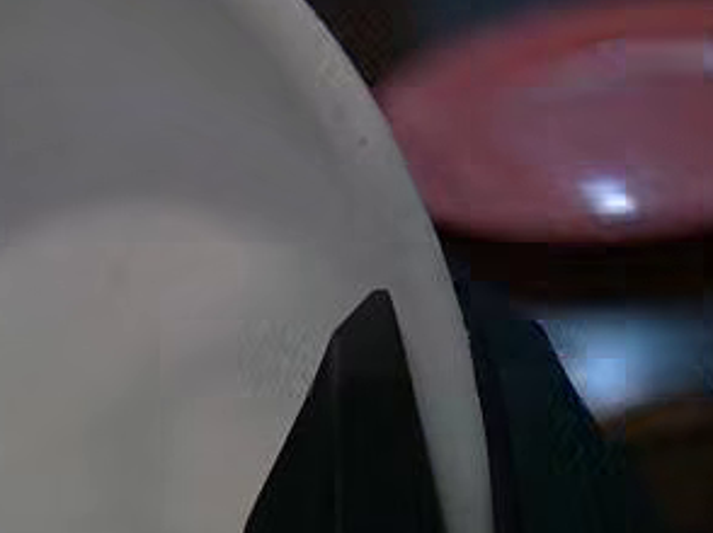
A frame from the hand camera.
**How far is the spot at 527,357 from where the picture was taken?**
approximately 81 millimeters

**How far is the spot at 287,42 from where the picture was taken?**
approximately 80 millimeters

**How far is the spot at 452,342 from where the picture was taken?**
approximately 78 millimeters

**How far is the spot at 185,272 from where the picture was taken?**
approximately 126 millimeters

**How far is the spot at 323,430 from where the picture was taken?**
approximately 77 millimeters

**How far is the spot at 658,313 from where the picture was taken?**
approximately 327 millimeters

